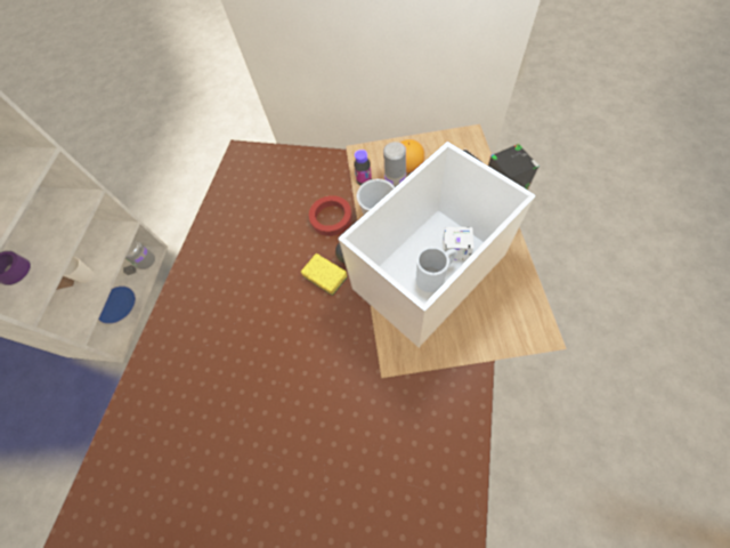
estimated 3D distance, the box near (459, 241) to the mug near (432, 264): 0.08 metres
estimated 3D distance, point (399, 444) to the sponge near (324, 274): 0.39 metres
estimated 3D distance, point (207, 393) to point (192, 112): 1.84 metres
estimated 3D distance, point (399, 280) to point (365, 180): 0.29 metres
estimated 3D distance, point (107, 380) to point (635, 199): 2.27 metres
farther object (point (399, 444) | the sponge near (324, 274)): The sponge near (324, 274)
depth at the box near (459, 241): 0.83 metres
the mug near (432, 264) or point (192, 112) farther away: Point (192, 112)
